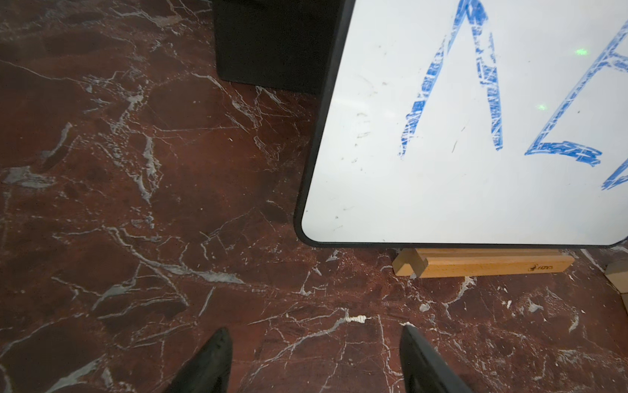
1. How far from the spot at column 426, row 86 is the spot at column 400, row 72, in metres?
0.020
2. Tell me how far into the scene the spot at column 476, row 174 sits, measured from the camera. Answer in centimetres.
18.9
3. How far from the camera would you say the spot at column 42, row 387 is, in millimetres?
157
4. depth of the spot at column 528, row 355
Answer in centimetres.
27.0
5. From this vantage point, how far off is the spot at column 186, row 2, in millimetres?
350
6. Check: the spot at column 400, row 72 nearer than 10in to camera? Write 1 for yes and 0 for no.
1
